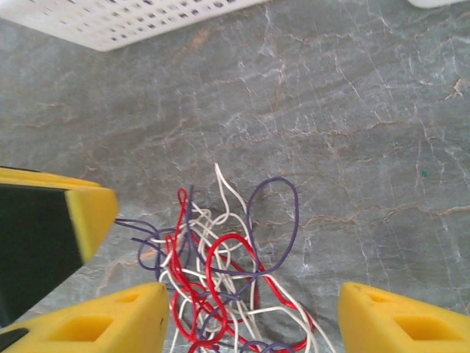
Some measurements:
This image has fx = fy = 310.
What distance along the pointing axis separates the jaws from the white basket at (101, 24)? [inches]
In the pointing direction, the distance still to close between the jaws and the white basket at (101, 24) is 8 in.
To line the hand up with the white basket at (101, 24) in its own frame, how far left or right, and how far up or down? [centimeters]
The sideways and vertical offset from the gripper's axis to the white basket at (101, 24) is 12 cm to the left and 8 cm up.
